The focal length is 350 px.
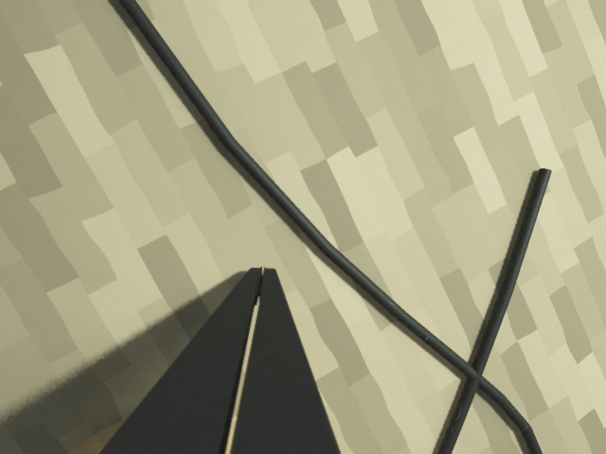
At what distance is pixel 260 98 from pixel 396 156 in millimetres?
57

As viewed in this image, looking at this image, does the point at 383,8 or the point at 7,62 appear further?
the point at 383,8

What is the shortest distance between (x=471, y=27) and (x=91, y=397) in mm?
203

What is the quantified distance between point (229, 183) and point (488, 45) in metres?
0.12

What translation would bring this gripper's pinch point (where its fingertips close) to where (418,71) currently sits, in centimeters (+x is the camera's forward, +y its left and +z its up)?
(1.3, -6.1, 7.9)

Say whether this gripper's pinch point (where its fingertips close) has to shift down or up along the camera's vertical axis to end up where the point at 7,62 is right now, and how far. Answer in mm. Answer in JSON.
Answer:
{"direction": "up", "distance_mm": 70}

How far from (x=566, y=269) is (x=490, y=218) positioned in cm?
4.6

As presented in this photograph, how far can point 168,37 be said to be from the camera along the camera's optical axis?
0.398 ft

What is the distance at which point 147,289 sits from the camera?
0.404ft

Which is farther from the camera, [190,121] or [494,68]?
[494,68]

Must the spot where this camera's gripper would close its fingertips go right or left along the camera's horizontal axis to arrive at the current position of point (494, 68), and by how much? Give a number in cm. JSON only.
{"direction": "right", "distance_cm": 9.5}

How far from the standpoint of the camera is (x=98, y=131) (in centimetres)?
11.8

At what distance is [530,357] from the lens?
155 mm

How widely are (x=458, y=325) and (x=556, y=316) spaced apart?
4.9cm

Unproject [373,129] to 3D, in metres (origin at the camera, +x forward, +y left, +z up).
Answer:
(0.137, -0.028, 0.039)

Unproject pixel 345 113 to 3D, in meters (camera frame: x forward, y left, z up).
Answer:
(0.134, -0.016, 0.044)

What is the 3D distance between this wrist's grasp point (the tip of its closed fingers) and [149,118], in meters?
0.07

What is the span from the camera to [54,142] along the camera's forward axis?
116 mm

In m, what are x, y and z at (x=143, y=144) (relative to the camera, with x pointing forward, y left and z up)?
(0.121, 0.056, 0.029)

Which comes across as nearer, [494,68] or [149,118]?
[149,118]

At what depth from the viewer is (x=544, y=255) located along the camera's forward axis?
0.15 meters

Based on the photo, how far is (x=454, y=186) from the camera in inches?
5.68

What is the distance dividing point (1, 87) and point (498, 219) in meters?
0.19

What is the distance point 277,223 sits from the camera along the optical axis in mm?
131

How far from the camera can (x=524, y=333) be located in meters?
0.15
